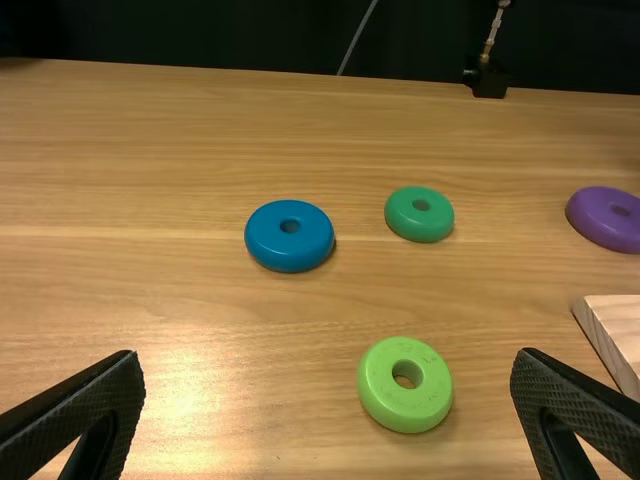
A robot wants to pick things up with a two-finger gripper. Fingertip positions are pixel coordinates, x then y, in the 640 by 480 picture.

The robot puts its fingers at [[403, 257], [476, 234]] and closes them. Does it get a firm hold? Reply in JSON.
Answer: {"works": false, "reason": "slips"}

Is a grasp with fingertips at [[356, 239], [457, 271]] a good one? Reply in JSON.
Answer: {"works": false, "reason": "misses"}

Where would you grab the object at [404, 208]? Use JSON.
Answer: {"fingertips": [[372, 206], [463, 233]]}

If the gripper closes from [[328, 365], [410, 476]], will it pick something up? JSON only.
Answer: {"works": false, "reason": "slips"}

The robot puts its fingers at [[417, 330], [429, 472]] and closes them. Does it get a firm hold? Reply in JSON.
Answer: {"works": true}

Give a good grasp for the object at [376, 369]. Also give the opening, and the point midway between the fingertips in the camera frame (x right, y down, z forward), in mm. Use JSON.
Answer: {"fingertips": [[343, 357], [465, 424]], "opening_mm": 74, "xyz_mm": [44, 85, 219]}

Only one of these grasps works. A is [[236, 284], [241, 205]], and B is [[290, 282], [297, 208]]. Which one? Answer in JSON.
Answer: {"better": "B", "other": "slips"}

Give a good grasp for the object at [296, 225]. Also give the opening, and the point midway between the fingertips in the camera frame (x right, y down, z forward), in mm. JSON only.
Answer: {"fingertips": [[231, 239], [345, 243]], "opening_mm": 87, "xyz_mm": [-26, 3, 299]}

